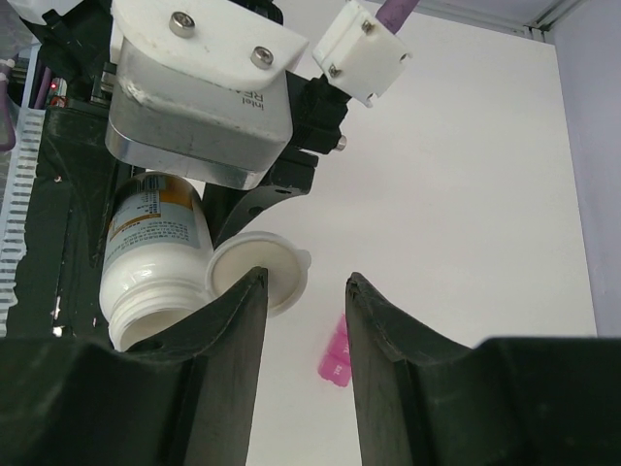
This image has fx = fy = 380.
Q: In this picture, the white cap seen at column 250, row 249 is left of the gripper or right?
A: left
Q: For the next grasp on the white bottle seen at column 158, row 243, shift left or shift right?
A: left
